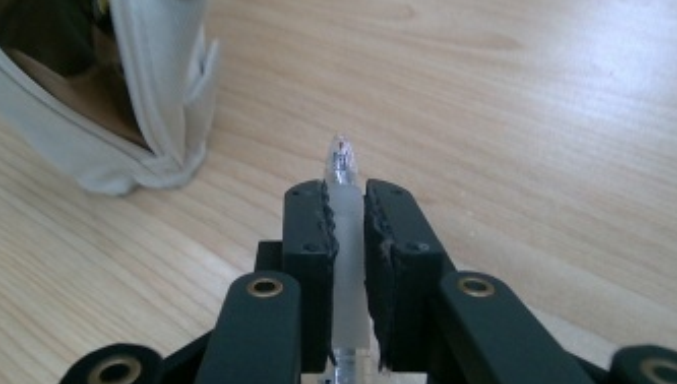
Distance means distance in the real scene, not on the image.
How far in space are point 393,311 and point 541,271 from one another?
0.086m

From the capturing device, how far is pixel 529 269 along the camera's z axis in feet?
0.475

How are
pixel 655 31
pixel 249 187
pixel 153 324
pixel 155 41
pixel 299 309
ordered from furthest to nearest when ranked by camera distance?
pixel 655 31, pixel 249 187, pixel 153 324, pixel 155 41, pixel 299 309

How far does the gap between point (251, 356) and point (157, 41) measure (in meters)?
0.085

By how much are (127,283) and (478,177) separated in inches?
5.01

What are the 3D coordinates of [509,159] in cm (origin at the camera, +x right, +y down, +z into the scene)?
(6.3, -1.2, 16.8)

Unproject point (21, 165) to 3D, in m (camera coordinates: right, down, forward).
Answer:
(-0.126, -0.011, 0.167)

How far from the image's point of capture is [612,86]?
18.7 cm

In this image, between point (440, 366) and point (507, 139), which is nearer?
point (440, 366)

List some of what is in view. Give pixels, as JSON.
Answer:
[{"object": "clear pen", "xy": [344, 165]}]

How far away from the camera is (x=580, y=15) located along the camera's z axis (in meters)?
0.212

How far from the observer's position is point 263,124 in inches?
6.97

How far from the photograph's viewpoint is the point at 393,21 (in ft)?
0.691

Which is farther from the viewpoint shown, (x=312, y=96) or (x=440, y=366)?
(x=312, y=96)

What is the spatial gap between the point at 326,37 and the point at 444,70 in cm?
5.6

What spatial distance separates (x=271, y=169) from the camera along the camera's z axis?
0.165 meters

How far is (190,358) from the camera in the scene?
0.207 feet

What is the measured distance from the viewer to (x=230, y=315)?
0.063 metres
